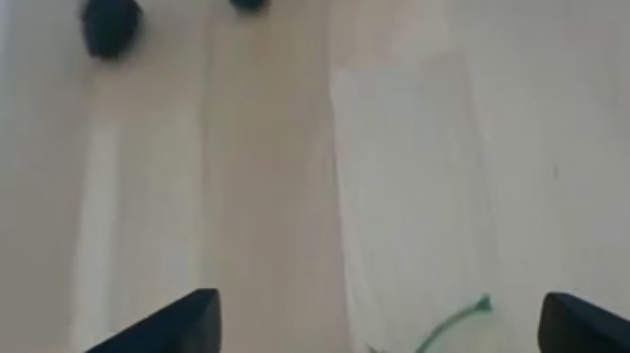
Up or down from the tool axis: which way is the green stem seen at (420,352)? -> Down.
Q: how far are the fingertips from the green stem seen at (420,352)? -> 7.6 cm.
